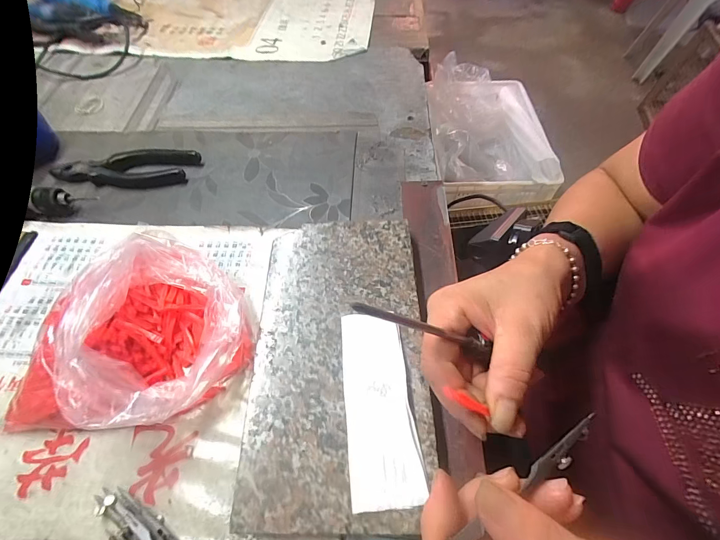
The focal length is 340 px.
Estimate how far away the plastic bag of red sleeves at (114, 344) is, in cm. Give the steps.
Endpoints: (37, 335), (255, 335)
Real size: about 17.3 cm
Apparent size = 255 - 37 = 218 px
Distance = focal length * real size / apparent size = 340 * 17.3 / 218 = 27.0 cm
